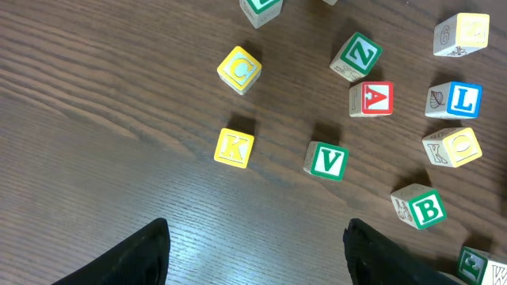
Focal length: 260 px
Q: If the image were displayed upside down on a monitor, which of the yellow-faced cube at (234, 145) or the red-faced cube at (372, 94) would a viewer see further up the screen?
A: The yellow-faced cube.
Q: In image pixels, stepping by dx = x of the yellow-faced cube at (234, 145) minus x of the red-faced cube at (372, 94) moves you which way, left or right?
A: Left.
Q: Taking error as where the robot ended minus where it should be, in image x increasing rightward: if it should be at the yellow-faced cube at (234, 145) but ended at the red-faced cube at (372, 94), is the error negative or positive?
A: Positive.
